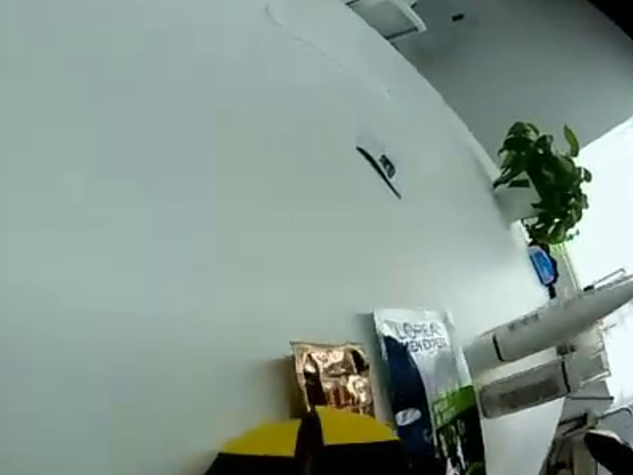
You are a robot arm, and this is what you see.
point (489, 61) range from camera - 2.43 m.
depth of point (146, 312) - 0.10 m.
point (115, 117) → point (101, 224) length - 0.06 m.
viewer distance to point (115, 117) - 0.13 m.
deeper of point (446, 381) and point (55, 450) - Point (446, 381).
